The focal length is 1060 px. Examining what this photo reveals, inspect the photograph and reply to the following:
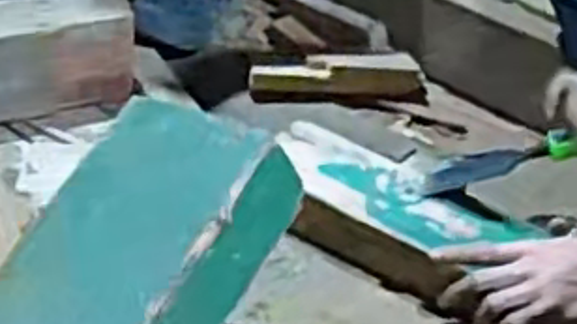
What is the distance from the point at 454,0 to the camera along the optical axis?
52.53 inches

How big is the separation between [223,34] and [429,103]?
0.964 feet

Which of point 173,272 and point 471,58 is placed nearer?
point 173,272

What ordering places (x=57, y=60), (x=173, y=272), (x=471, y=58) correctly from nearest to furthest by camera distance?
(x=173, y=272)
(x=57, y=60)
(x=471, y=58)

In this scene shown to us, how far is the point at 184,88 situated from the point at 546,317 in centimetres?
54.0

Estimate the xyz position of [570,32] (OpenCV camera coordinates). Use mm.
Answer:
(324, -148, 1208)

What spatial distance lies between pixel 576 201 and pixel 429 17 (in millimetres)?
302

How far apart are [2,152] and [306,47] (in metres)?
0.429

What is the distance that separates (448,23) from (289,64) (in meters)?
0.209

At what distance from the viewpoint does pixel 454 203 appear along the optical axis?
39.07 inches

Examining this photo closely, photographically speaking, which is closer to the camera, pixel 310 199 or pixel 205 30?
pixel 310 199

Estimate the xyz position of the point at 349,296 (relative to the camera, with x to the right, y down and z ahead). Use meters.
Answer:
(0.054, 0.119, 0.944)

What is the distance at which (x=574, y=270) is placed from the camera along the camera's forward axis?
0.870m

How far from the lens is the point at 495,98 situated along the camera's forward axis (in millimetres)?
1331

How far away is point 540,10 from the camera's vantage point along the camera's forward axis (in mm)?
1324

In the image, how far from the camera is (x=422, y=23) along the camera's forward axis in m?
1.358

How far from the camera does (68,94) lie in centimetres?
124.1

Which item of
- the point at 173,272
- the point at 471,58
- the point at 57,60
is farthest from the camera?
the point at 471,58

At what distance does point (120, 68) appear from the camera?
1241 millimetres

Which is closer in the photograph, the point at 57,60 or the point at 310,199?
the point at 310,199

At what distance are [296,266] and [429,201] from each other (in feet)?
0.457

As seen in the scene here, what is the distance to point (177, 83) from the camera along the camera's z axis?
1.263m

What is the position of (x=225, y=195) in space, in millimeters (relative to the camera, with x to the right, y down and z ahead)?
(-31, 17, 529)
